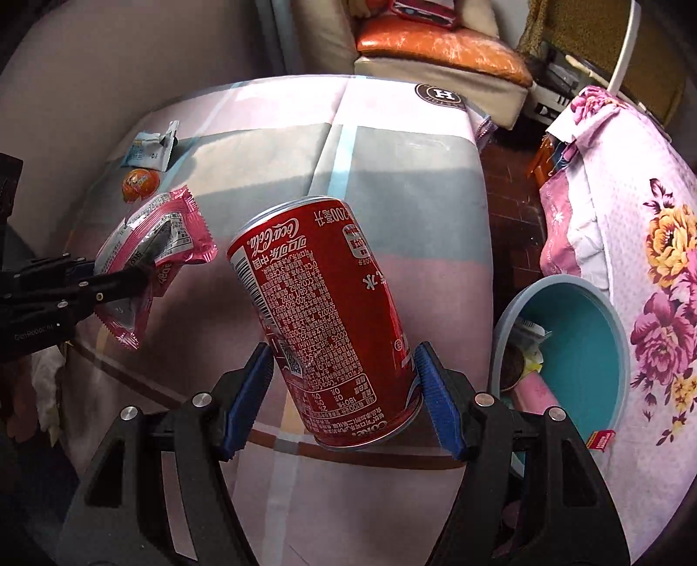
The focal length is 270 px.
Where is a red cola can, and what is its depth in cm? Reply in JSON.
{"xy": [308, 270], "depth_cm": 8.5}
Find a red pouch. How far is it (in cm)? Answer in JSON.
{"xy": [165, 236], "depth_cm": 13.9}
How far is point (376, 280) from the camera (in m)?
0.095
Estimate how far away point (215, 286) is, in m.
0.193
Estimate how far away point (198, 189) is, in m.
0.239
